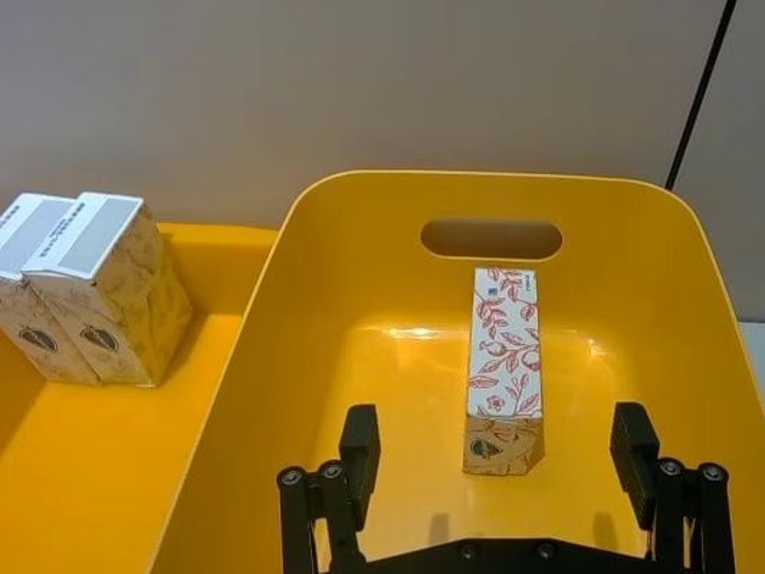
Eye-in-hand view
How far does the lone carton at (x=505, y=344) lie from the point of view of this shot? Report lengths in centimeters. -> 29.1
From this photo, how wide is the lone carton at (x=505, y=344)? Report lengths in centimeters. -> 3.6
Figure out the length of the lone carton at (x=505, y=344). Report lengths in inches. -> 4.5
